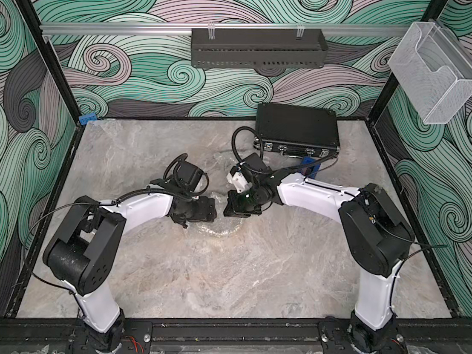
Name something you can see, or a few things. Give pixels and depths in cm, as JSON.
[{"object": "black base rail", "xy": [67, 329], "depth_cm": 76.0}, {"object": "blue corner clip", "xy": [84, 119], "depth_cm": 124.5}]
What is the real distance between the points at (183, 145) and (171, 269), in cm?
45.4
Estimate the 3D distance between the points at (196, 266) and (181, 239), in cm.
9.2
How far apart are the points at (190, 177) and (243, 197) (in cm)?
16.3
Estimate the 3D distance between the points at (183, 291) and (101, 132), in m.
0.675
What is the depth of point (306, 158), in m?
1.078
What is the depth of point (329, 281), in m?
0.839
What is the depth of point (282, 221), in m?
0.953
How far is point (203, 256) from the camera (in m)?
0.889
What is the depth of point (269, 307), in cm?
79.9
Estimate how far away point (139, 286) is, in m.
0.833
